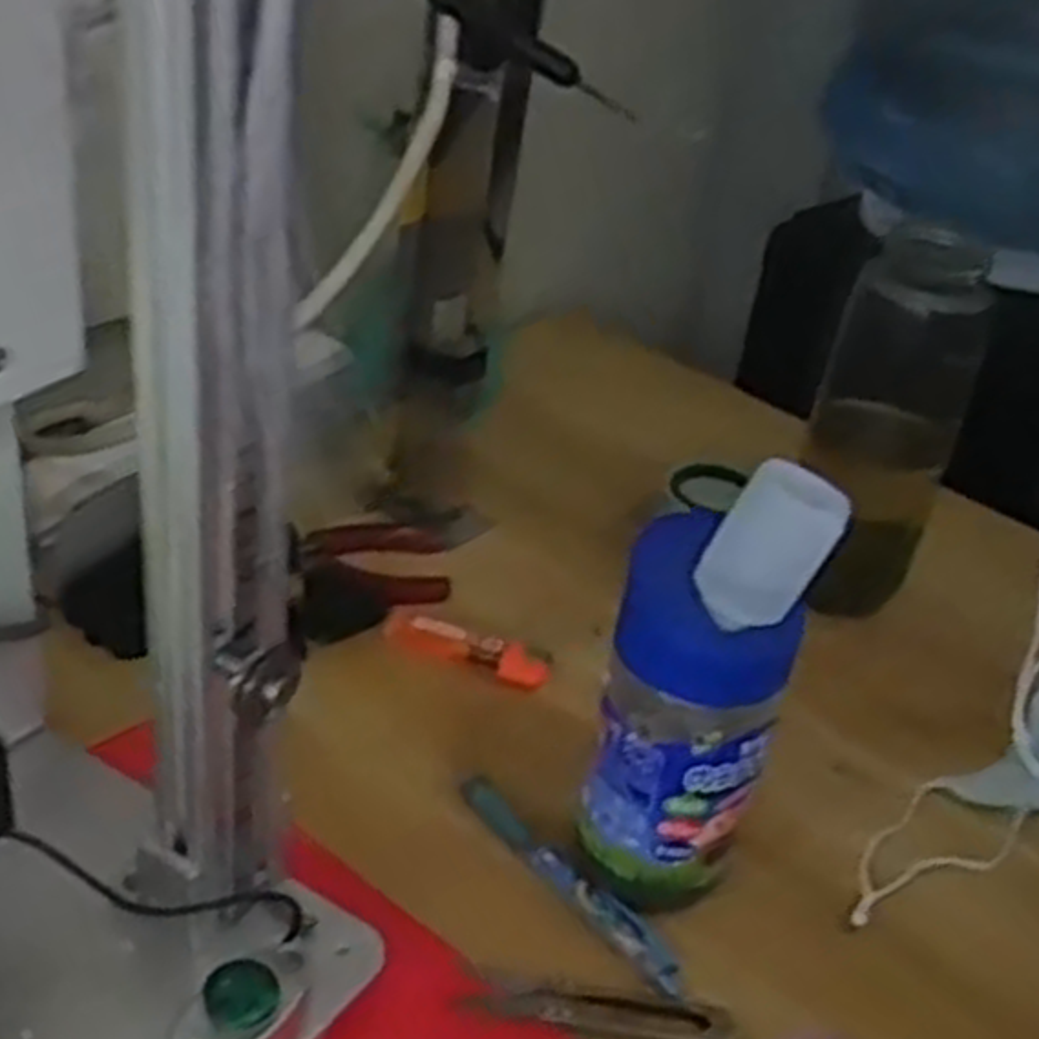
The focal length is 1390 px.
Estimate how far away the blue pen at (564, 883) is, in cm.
54.2
